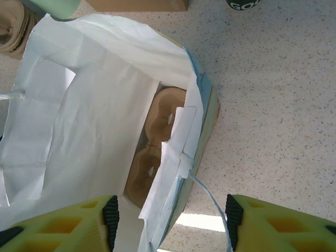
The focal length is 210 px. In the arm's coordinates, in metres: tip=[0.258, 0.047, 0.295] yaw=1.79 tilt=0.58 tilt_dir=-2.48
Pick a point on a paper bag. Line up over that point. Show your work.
Paper bag: at (94, 105)
Where the gripper would land: (214, 156)
Error right in the image ~ -0.130 m
Error up in the image ~ 0.073 m
Image right, in the arm's axes = (cos(yaw), sin(yaw)) = (cos(1.79), sin(1.79)) = (-0.217, 0.976)
Image up, in the arm's axes = (-sin(yaw), cos(yaw)) = (-0.976, -0.217)
Move = error right * image right + error up * image up = -0.130 * (-0.217, 0.976) + 0.073 * (-0.976, -0.217) = (-0.043, -0.143) m
Target = tip + move = (0.258, 0.047) + (-0.043, -0.143) = (0.215, -0.096) m
Length of the move = sqrt((-0.043)**2 + (-0.143)**2) = 0.149 m
Lined up to begin with (within 0.02 m)? 0.149 >= 0.02, so no
